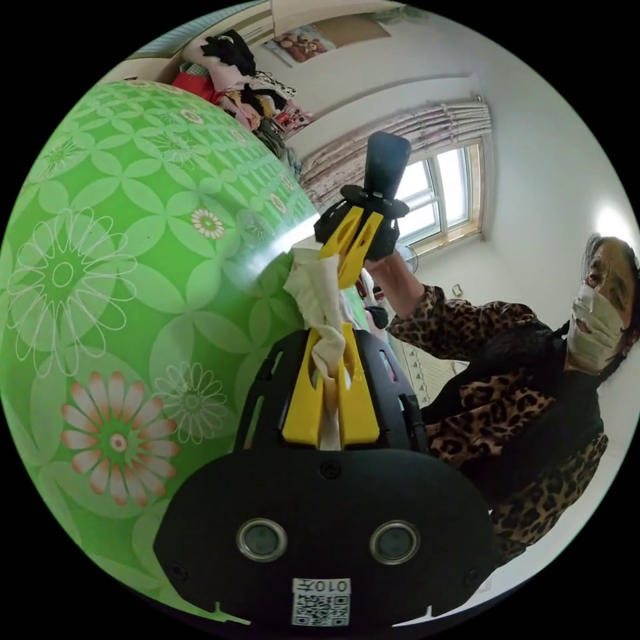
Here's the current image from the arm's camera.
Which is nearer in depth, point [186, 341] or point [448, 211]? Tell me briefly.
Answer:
Looks like point [186, 341].
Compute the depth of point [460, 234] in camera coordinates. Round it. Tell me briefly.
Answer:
Roughly 8 feet from the viewpoint.
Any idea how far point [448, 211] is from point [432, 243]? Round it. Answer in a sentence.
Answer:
It comes to 2 feet.
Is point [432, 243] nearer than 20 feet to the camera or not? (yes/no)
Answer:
yes
